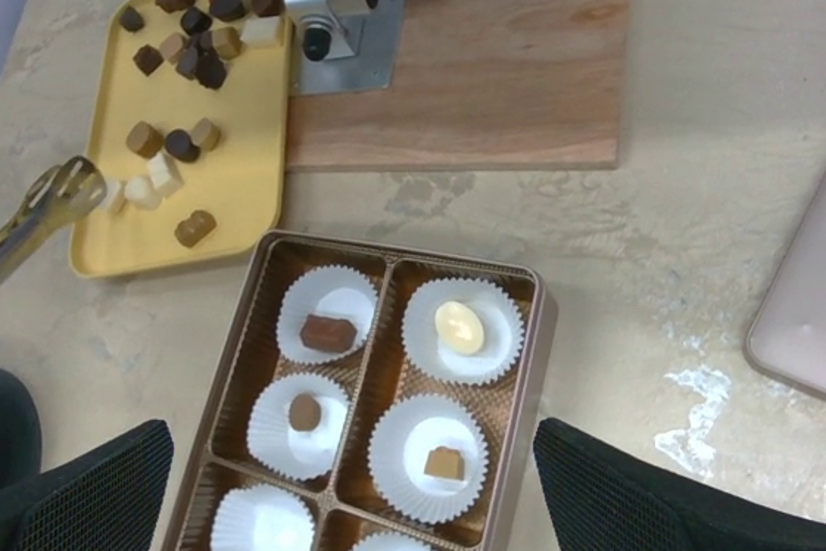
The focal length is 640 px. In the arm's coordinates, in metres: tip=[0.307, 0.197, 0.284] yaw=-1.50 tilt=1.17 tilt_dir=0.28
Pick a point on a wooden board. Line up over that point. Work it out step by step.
Wooden board: pixel (501, 100)
Spot straight below the gripper: (551, 488)
Error right in the picture: about -0.002 m
Error up in the picture: about 0.262 m
Picture right, in the arm's axes = (cos(yaw), sin(yaw)) = (cos(-1.50), sin(-1.50)) = (0.071, -0.997)
Picture up, in the arm's axes = (-sin(yaw), cos(yaw)) = (0.997, 0.071)
Move = error right * picture right + error up * picture up = -0.002 * (0.071, -0.997) + 0.262 * (0.997, 0.071) = (0.261, 0.021) m
Target = tip + move = (0.307, 0.197) + (0.261, 0.021) = (0.568, 0.218) m
Distance to move = sqrt(0.261^2 + 0.021^2) = 0.262 m
Lined up before the move (within 0.02 m)? 0.262 >= 0.02, so no
